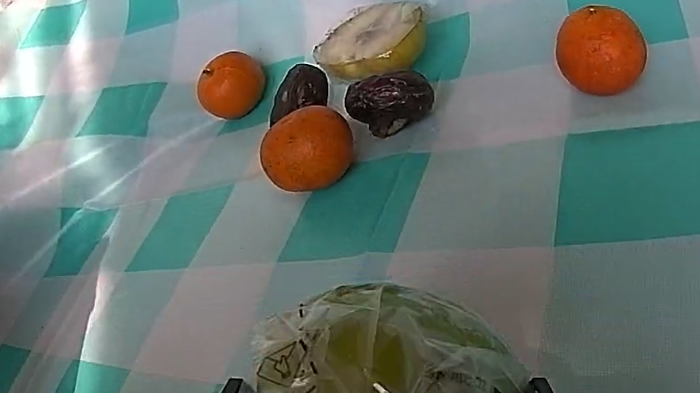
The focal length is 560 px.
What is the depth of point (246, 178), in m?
0.289
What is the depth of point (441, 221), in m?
0.200
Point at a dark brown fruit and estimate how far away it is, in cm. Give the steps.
Location: (395, 101)
Edge pixels: (355, 119), (426, 79)
Size in the image = √((426 - 355)² + (119 - 79)²) = 81 px
True size ≈ 3.6 cm
Depth = focal length · true size / size in the image = 560 · 3.6 / 81 = 24.9 cm
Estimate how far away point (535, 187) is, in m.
0.190
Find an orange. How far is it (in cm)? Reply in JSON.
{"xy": [601, 52], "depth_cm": 19.0}
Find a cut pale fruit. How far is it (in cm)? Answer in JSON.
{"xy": [381, 40], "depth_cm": 26.8}
